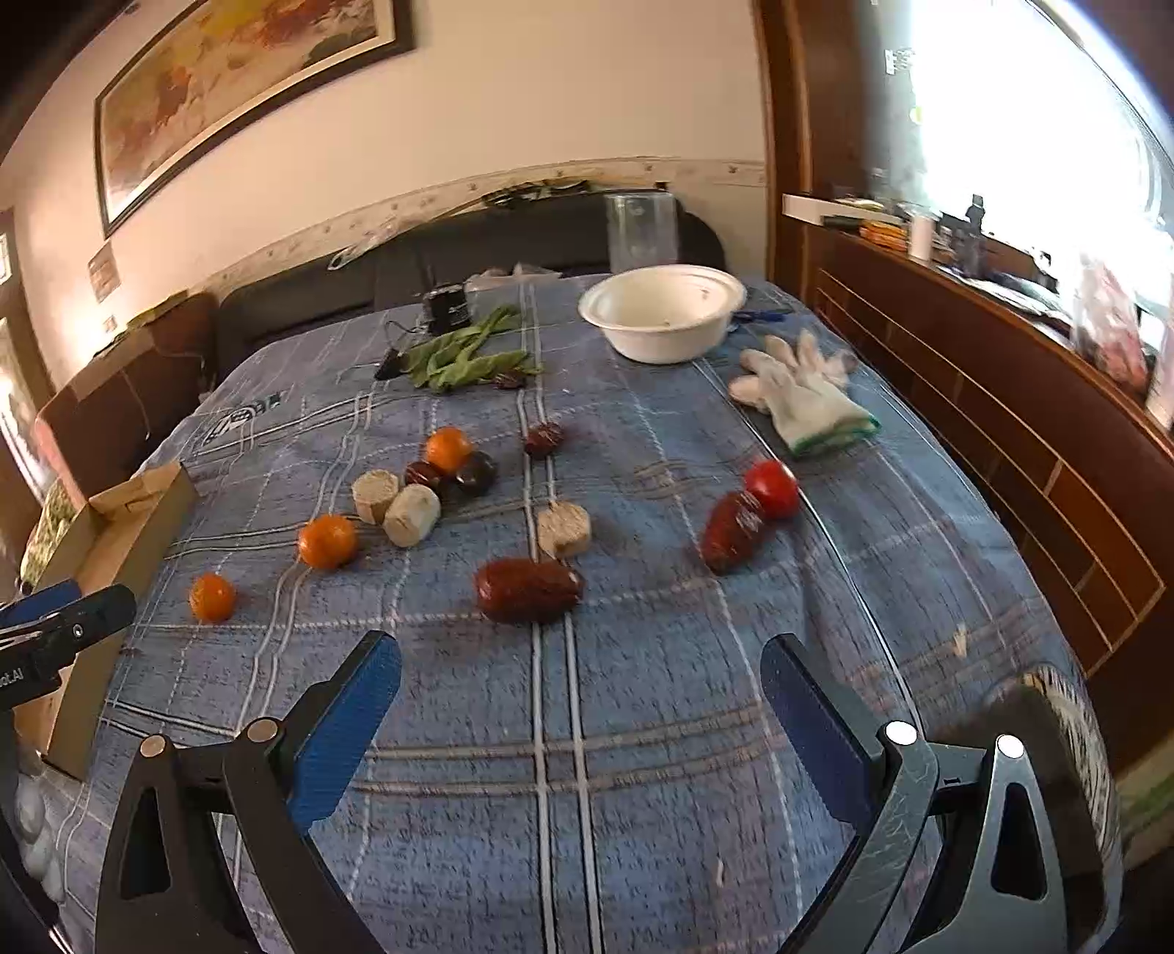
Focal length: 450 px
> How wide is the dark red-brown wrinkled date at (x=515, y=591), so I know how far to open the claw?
2.7 cm
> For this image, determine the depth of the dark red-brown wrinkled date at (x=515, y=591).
18.5 cm
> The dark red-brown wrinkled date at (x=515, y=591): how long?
4.6 cm
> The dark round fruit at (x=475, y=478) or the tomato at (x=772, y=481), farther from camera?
the dark round fruit
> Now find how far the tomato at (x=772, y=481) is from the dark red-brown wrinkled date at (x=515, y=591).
13.9 cm
